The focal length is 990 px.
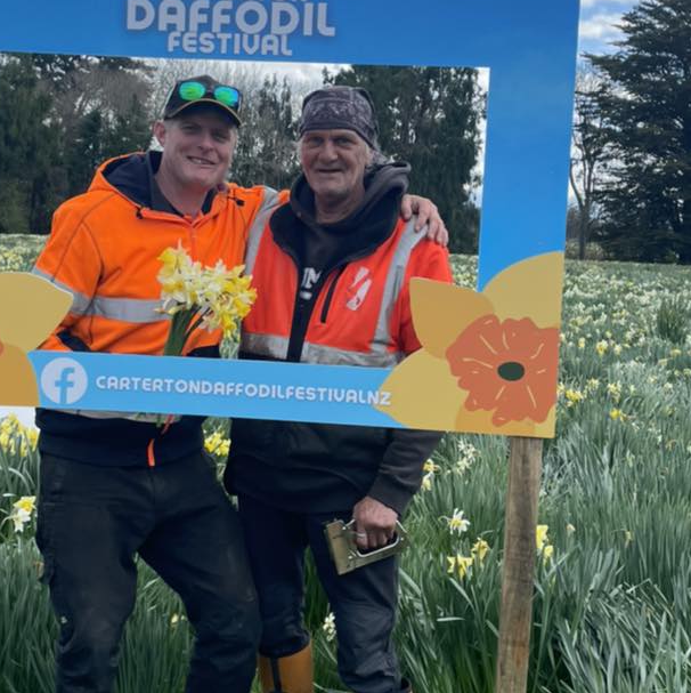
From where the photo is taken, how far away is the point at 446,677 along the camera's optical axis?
322 centimetres

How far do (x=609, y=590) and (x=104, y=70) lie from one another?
237 cm

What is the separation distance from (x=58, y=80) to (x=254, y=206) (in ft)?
2.01

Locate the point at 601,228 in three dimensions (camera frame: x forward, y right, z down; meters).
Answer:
(53.93, 13.67, -6.36)

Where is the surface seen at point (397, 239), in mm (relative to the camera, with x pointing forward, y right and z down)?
(2696, 140, -294)

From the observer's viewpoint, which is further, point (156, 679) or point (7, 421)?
point (7, 421)

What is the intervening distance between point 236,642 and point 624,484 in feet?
7.76

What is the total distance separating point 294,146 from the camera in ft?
8.48

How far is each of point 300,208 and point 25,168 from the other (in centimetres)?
75

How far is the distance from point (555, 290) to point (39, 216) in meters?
1.36

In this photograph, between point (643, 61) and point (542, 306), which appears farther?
point (643, 61)

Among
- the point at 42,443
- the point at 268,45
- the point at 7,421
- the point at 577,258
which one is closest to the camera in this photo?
the point at 268,45

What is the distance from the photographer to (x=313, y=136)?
2.56m

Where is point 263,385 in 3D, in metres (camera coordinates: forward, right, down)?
(2.50, -0.21, 0.10)

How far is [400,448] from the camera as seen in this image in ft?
9.52

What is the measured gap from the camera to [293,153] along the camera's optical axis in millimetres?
2598

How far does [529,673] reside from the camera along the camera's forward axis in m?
3.31

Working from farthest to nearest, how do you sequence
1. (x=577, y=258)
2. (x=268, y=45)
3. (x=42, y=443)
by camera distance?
(x=577, y=258)
(x=42, y=443)
(x=268, y=45)

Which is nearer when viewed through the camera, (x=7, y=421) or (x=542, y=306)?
(x=542, y=306)

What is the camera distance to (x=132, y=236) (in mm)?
2639

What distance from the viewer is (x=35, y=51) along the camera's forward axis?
240 centimetres

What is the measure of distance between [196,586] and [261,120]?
142 centimetres

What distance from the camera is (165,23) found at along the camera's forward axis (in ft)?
7.86
